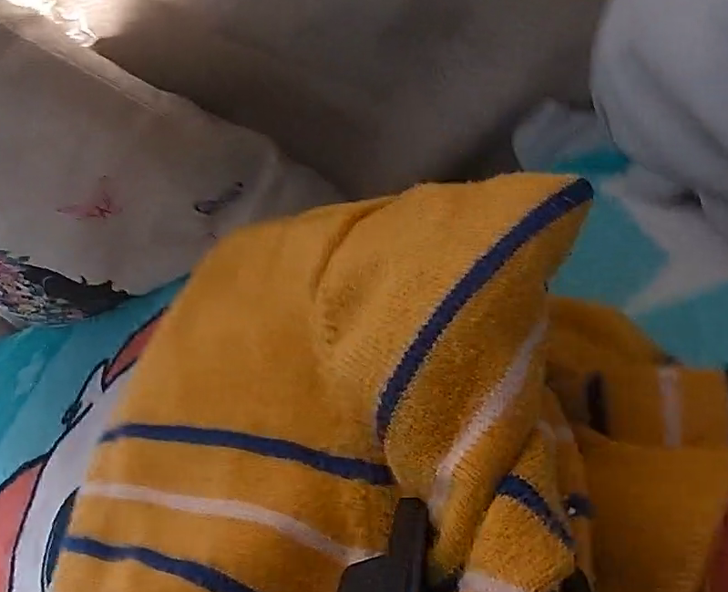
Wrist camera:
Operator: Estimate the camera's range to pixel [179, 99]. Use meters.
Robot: 0.267 meters.
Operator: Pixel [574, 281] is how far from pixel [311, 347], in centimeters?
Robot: 11.4 centimeters.
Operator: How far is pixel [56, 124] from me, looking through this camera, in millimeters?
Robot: 247 millimeters.
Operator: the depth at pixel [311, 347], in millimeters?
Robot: 120 millimeters.
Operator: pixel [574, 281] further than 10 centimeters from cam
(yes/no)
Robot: Yes.
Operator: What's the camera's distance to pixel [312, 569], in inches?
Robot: 3.9 inches.
